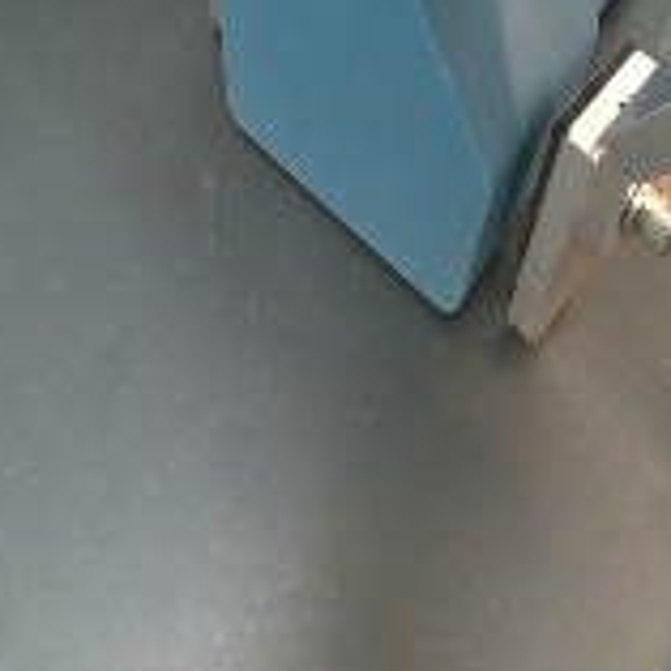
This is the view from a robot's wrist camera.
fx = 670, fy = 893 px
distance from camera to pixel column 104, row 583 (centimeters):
11.9
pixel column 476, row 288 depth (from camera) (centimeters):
14.0
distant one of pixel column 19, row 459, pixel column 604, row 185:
pixel column 19, row 459
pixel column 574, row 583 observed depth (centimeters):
11.9
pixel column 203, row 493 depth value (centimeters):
12.4
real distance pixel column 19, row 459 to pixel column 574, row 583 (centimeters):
10.2
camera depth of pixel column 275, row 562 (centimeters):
12.0
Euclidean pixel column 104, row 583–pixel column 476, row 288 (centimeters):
8.3
